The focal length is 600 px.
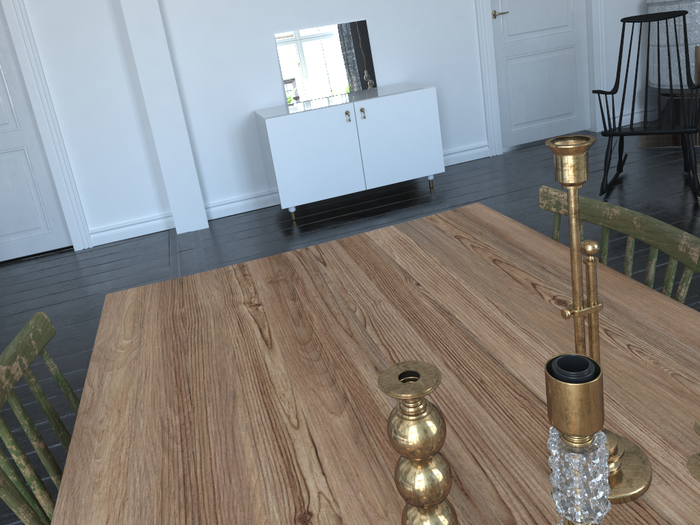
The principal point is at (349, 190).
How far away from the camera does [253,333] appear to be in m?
1.17

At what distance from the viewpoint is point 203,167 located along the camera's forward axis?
4.38 m

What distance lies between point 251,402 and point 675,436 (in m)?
0.60

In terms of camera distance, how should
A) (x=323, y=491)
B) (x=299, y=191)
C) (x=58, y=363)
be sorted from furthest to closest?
(x=299, y=191), (x=58, y=363), (x=323, y=491)

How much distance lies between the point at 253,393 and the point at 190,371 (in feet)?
0.52

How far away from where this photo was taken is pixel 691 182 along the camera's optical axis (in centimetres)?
361

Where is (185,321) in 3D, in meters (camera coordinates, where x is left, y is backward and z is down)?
(0.35, -1.27, 0.28)

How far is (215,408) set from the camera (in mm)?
954

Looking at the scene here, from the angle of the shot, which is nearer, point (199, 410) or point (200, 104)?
point (199, 410)

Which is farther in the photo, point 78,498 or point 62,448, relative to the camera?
point 62,448

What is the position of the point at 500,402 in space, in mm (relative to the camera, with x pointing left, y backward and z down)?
(-216, -866, 305)

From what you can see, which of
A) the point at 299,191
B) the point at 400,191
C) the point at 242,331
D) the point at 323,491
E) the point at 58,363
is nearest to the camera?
the point at 323,491

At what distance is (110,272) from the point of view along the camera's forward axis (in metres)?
3.71

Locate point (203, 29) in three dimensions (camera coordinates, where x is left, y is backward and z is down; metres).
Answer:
(1.01, -4.17, -1.11)

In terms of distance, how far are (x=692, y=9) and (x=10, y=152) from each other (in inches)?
199

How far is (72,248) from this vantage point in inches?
169

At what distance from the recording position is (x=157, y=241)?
4158mm

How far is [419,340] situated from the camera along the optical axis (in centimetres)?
106

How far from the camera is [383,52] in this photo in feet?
15.0

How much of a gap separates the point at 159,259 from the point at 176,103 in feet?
3.43

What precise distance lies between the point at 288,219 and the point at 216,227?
1.74ft

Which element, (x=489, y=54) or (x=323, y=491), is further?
(x=489, y=54)

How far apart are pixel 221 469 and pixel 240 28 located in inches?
149
